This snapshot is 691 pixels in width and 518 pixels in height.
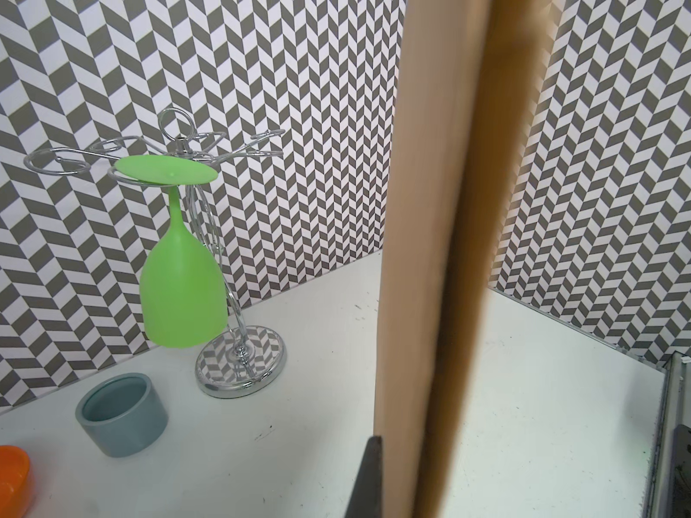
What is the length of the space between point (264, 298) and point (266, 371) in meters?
0.250

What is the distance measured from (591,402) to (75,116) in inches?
34.31

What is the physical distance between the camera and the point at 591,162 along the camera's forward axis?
53.3 centimetres

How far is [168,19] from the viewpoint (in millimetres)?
456

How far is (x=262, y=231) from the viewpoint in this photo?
25.80 inches

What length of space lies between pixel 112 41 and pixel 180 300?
0.370 meters

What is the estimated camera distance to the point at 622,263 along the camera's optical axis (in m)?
0.533

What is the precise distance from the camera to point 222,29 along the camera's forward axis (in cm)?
49.5

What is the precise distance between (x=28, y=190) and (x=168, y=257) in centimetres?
29.4

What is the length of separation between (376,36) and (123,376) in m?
0.751

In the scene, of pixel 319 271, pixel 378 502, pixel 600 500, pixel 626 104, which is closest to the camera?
pixel 378 502

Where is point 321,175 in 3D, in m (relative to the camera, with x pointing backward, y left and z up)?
(-0.694, 0.053, 0.181)

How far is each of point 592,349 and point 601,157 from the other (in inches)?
13.51

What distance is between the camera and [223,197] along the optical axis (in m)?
0.587

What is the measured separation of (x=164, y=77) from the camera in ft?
1.568

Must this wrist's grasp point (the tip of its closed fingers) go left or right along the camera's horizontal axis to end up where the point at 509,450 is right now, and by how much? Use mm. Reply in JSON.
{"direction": "right", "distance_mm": 223}

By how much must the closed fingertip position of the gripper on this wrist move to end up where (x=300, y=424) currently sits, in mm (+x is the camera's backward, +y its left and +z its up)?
(-325, 71, -173)

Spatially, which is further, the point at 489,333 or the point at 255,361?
the point at 489,333

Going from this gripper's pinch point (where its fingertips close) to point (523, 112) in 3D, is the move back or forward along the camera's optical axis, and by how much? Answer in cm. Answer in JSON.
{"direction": "back", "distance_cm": 4.1}

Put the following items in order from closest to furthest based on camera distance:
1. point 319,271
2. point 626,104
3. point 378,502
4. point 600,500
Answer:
point 378,502 < point 600,500 < point 626,104 < point 319,271

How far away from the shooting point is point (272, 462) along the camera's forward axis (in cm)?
37.7

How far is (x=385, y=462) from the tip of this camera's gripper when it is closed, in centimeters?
1.8

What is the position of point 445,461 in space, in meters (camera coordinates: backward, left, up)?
(-0.068, -0.025, -0.047)

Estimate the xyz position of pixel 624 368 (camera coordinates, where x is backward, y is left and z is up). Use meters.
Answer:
(-0.488, -0.511, -0.187)

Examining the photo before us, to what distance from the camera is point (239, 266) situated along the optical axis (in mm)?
654

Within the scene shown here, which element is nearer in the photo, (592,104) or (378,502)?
(378,502)

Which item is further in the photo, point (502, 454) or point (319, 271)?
point (319, 271)
